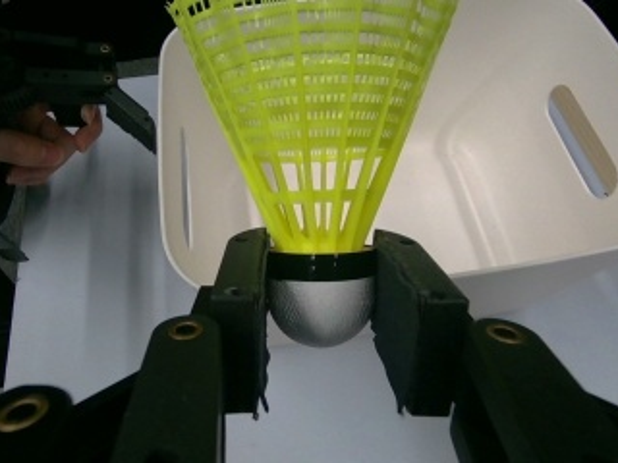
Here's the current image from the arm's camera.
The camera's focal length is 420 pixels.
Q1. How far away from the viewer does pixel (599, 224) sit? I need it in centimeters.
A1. 27.0 centimeters

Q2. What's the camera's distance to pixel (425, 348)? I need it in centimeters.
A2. 7.5 centimeters

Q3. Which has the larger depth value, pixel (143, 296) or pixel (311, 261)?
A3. pixel (143, 296)

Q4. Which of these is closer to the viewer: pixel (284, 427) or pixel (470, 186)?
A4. pixel (284, 427)

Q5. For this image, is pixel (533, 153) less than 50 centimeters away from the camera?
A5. yes

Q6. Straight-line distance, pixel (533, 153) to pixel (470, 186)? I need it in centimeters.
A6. 6.1 centimeters

